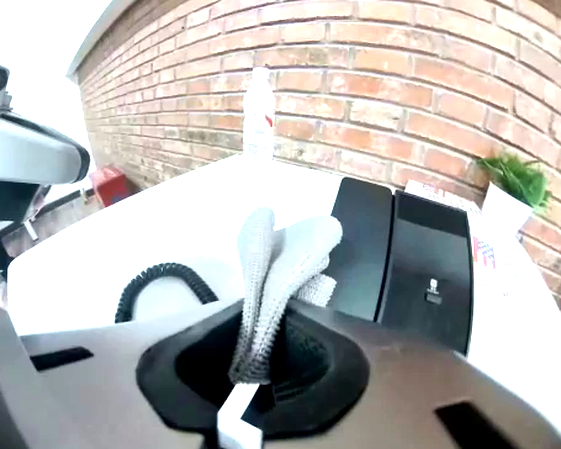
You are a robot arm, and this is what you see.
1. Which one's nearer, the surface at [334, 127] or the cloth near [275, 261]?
the cloth near [275, 261]
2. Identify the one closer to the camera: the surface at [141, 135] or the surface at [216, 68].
the surface at [216, 68]
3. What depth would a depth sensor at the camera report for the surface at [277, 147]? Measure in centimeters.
49.1 centimeters
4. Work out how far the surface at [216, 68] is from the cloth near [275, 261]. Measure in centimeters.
61.8 centimeters
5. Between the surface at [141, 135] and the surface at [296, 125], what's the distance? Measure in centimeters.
87.9 centimeters
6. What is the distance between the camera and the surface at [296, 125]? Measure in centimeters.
43.7 centimeters
